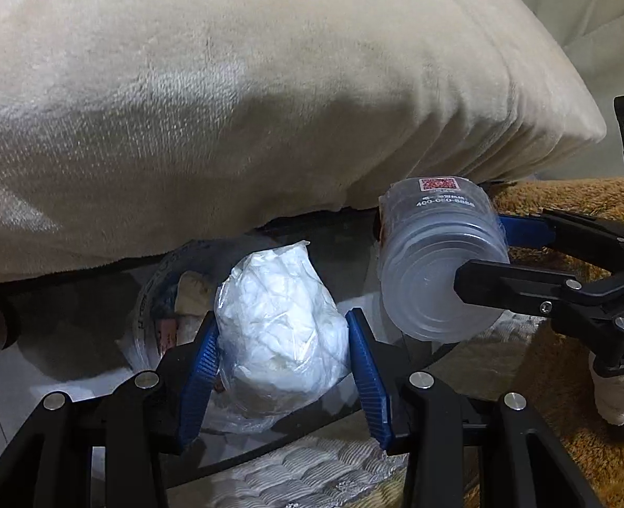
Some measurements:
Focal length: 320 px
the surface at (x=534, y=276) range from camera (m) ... 0.10
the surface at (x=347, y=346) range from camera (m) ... 0.11
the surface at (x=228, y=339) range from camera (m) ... 0.09
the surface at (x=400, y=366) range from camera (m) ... 0.09
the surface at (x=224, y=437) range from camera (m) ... 0.46
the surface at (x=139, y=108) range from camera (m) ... 0.08
